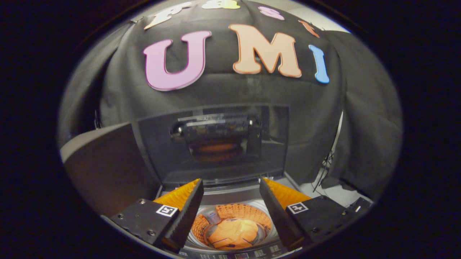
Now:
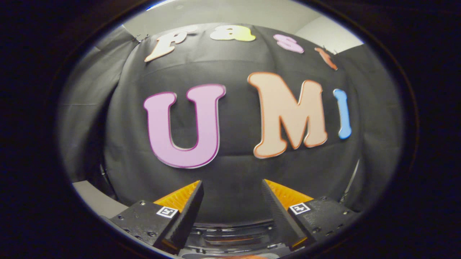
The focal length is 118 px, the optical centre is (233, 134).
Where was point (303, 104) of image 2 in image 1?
[275, 44]
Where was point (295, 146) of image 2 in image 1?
[270, 70]
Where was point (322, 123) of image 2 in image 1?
[295, 61]
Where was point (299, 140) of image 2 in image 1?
[273, 67]
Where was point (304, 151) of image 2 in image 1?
[279, 78]
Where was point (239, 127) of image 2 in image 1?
[221, 54]
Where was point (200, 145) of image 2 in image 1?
[189, 66]
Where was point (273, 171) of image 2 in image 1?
[252, 88]
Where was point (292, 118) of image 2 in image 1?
[265, 51]
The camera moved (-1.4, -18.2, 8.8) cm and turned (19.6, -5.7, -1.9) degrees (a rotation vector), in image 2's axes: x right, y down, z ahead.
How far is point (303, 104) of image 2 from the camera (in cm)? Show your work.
Match in image 1: (275, 44)
Lens distortion: too large to triangulate
Estimated depth ≈ 35.4 cm
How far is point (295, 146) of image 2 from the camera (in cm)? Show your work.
Match in image 1: (270, 70)
Lens distortion: too large to triangulate
Estimated depth ≈ 36.2 cm
